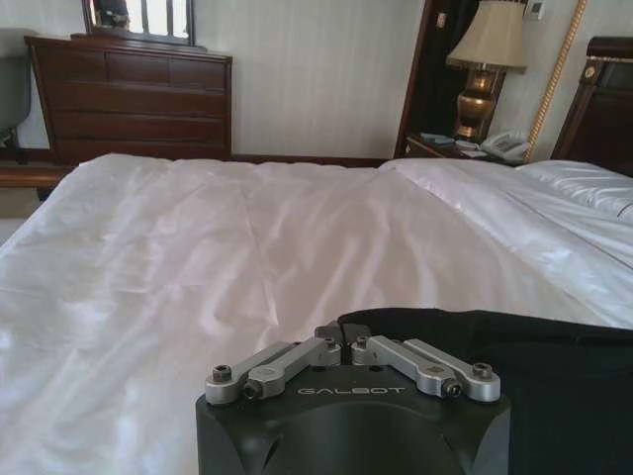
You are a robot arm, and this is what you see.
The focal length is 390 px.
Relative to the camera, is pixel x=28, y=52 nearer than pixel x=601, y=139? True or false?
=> False.
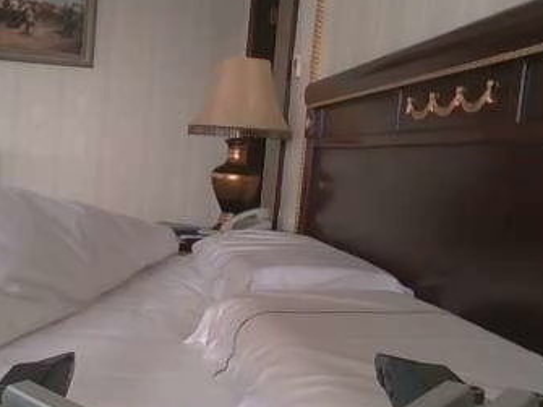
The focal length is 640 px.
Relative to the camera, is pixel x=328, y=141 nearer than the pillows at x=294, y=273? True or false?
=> False.
